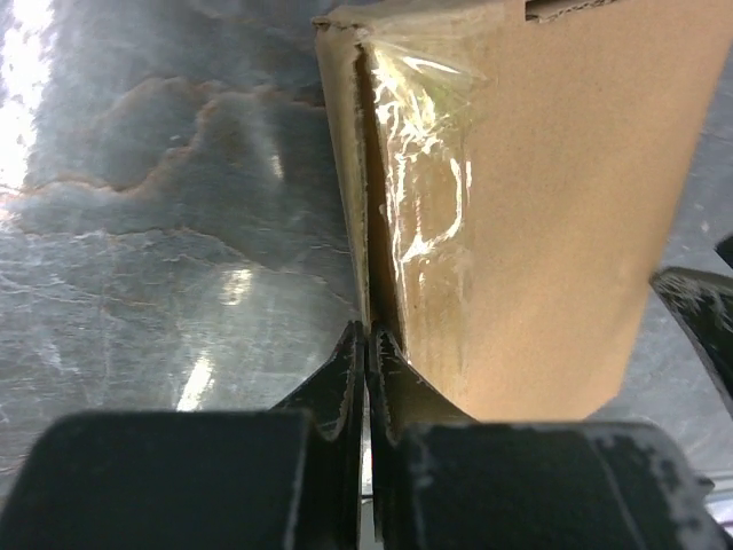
How much distance separates the camera from the spot at pixel x=321, y=22 (cm)? Roughly is fine. Leave out the unit. Answer: 11
I'd like the distance from the camera to the spot at pixel x=262, y=329. (Unit: cm) Roughly is fine. Leave out the unit. Answer: 16
If I'm looking through this camera, how far away is the spot at pixel x=556, y=173 (cm)? Roughly is fine. Leave out the unit. Answer: 16
the camera and the spot at pixel x=640, y=253 more than 30 cm apart? True or false? Answer: false
Does the gap between the lens and the spot at pixel x=567, y=265 exceed 42 cm? True or false? Answer: false
